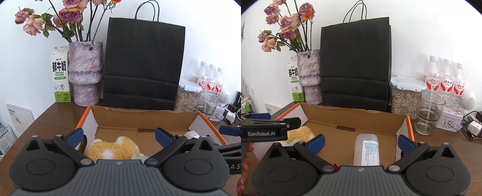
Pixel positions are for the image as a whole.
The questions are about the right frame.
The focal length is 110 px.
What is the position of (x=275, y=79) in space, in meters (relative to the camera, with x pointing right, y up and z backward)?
(-0.680, 0.229, -0.665)

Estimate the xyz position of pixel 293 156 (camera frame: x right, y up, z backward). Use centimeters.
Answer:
(-5.6, -3.9, -7.3)

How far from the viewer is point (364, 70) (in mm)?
335

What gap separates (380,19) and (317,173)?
0.35 meters

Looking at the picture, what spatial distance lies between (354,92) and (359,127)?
0.432 ft

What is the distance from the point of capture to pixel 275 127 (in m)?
0.11

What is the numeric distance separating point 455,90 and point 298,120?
490 millimetres

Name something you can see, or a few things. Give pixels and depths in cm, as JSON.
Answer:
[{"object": "black paper bag", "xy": [355, 60], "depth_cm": 33.0}, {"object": "plain white wall", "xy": [421, 30], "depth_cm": 29.8}]

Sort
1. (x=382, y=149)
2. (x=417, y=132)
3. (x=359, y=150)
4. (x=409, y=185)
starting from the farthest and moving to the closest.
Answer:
(x=417, y=132), (x=382, y=149), (x=359, y=150), (x=409, y=185)

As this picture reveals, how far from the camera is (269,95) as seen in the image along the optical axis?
2.577ft

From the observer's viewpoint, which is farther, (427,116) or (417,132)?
(417,132)

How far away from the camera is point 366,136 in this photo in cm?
20.2

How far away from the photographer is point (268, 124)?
0.329ft

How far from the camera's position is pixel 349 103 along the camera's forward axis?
0.40 m

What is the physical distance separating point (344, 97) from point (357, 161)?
0.902 feet

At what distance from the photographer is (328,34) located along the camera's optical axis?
0.32m

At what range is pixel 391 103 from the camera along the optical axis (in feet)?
1.22

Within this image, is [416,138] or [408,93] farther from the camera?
[408,93]
